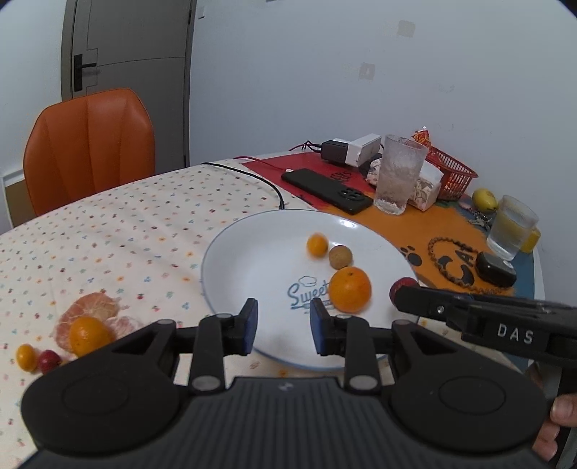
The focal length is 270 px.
the plate at pixel (231, 253) distance from lens = 262 mm
the spot at pixel (429, 128) depth = 636 mm
line length the plate at pixel (231, 253) to the tablecloth at pixel (108, 231) = 194 mm
nearer the camera, the tablecloth at pixel (108, 231) or the spot at pixel (490, 210) = the tablecloth at pixel (108, 231)
direct distance the spot at pixel (296, 284)–the spot at pixel (247, 84) = 1187 mm
